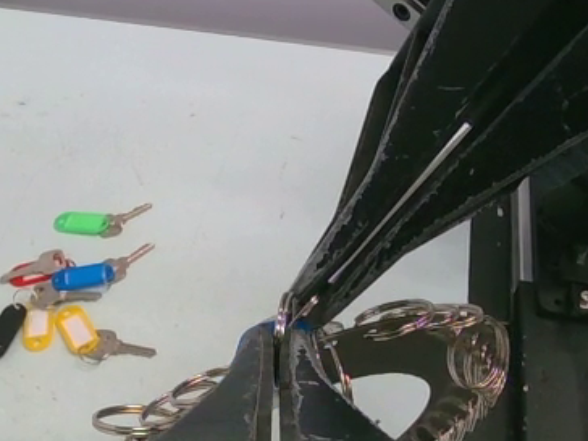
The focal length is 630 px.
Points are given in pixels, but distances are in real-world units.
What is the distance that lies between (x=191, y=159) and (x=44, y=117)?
0.167 meters

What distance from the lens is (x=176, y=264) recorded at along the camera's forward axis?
519 millimetres

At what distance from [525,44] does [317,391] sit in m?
0.079

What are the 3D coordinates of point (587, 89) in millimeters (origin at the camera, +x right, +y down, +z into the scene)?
(57, -25, 125)

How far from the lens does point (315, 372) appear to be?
0.372 feet

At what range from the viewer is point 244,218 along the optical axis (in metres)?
0.556

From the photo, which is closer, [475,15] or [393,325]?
[475,15]

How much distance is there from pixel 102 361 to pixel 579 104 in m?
0.402

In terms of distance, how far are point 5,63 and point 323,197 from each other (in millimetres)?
401

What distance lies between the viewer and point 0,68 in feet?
2.292

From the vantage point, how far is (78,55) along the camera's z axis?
2.365 feet

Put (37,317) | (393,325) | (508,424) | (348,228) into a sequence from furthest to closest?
(37,317) > (508,424) > (393,325) > (348,228)

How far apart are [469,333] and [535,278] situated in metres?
0.359

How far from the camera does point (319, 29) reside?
2.666ft

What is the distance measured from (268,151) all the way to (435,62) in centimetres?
48.9

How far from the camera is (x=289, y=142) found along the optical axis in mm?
627

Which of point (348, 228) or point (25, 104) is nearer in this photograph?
point (348, 228)

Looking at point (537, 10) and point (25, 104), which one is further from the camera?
point (25, 104)

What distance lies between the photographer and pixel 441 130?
0.450 ft

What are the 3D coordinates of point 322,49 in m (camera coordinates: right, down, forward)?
(0.032, -0.196, 0.745)

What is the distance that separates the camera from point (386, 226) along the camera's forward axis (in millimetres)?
146

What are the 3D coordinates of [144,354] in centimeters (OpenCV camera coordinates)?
(-11.0, 9.9, 45.8)

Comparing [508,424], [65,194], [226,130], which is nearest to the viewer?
[508,424]
